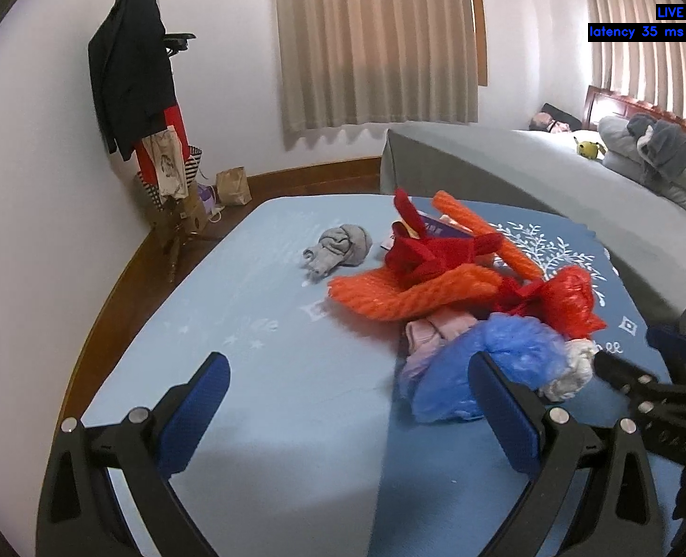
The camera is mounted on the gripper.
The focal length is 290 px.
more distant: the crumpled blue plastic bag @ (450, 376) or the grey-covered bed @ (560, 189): The grey-covered bed
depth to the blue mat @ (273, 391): 20.5 centimeters
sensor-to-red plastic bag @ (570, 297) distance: 15.8 centimeters
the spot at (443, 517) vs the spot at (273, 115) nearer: The spot at (443, 517)
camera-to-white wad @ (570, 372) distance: 14.4 centimeters
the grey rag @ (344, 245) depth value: 31.0 centimeters
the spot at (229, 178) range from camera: 186.3 centimeters
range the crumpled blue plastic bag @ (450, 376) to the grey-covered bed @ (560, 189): 82.7 centimeters
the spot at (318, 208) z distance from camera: 46.5 centimeters
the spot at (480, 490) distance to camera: 12.7 centimeters
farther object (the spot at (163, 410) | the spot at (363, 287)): The spot at (363, 287)
